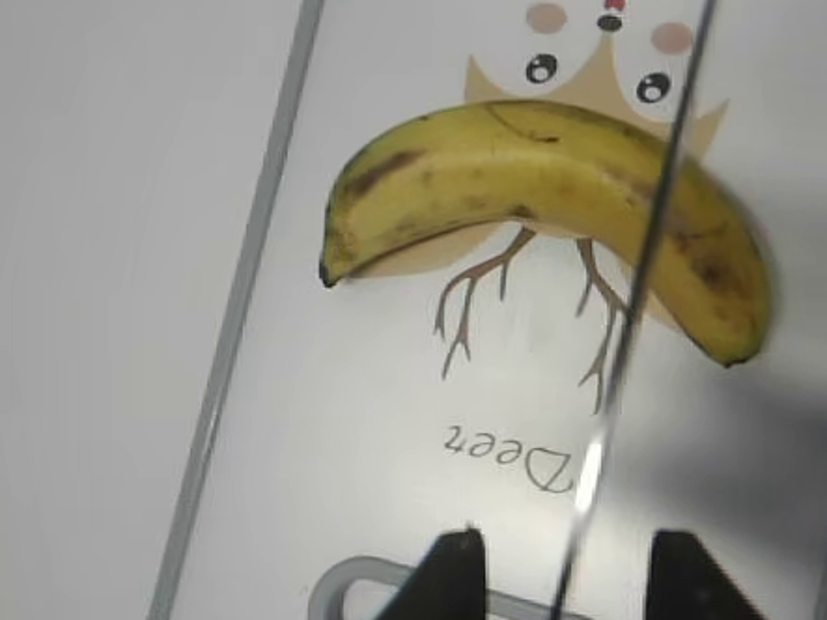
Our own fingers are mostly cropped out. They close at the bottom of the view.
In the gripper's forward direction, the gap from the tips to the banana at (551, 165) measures 166 mm.
